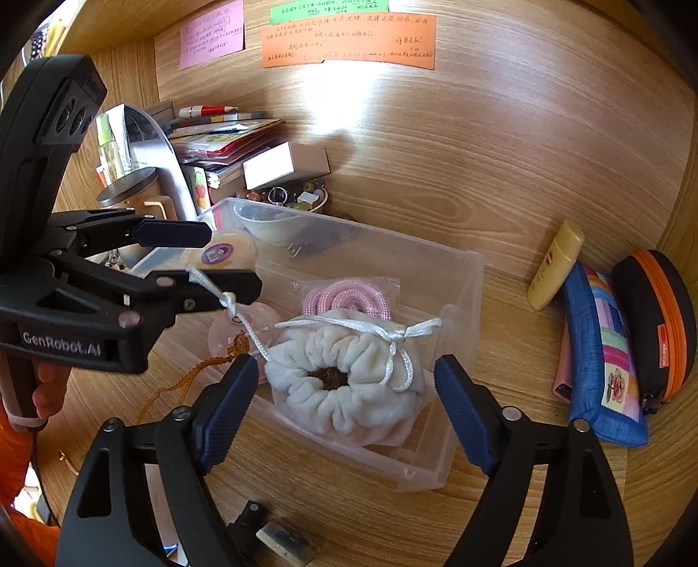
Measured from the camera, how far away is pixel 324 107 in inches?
10.08

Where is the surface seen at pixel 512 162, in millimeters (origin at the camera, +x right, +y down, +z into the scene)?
(168, -128, 209)

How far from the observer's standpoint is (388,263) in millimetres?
223

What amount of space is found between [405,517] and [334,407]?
0.117m

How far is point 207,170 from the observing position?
10.03 inches

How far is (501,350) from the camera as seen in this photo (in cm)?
21.3

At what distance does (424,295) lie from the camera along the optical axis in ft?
0.749

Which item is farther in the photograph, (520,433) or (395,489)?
(395,489)

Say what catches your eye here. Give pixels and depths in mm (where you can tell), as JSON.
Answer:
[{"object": "clear plastic bin", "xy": [476, 305]}, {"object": "black zip case", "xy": [659, 319]}, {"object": "blue pencil case", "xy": [607, 353]}, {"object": "sunscreen tube", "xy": [554, 266], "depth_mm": 208}, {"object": "white drawstring pouch", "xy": [349, 393], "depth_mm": 88}]

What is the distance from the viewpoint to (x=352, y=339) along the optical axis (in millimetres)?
96

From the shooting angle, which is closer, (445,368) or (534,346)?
(445,368)

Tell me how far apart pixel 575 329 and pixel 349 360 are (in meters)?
0.216

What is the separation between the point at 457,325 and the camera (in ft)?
0.658

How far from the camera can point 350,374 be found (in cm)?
9.2

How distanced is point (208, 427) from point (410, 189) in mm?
290

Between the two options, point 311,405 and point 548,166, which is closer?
point 311,405

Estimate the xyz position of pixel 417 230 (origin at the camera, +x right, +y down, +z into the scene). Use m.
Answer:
(0.087, -0.070, 0.310)

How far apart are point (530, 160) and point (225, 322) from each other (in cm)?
31.0
